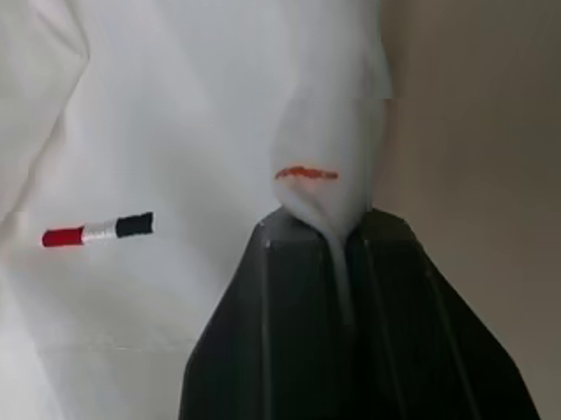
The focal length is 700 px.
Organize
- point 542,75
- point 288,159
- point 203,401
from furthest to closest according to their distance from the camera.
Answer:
point 542,75, point 288,159, point 203,401

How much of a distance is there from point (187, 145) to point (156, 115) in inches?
0.42

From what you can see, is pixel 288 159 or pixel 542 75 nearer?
pixel 288 159

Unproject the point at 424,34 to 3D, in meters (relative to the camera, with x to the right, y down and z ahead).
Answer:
(0.024, -0.030, 0.117)

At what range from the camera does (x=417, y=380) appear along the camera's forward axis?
0.065 m

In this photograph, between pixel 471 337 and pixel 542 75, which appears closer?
pixel 471 337

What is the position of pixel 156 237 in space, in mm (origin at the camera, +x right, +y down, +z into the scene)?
(-24, 5, 132)

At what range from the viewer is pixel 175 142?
0.423 ft

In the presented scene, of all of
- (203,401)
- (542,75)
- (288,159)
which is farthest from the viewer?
(542,75)

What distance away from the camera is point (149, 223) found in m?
0.133

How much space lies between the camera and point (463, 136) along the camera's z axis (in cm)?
12.1

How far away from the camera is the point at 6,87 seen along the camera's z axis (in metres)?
0.146

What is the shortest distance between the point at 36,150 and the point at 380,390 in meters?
0.109

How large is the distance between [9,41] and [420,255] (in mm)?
111

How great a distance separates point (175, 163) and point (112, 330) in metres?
0.037

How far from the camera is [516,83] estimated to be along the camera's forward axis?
0.120 metres

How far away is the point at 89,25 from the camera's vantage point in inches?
5.52

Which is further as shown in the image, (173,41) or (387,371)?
(173,41)

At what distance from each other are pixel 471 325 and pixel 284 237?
21mm

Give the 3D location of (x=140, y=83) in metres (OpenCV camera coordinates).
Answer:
(-0.028, -0.025, 0.134)

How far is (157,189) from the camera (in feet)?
0.434

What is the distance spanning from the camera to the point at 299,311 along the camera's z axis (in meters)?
0.068
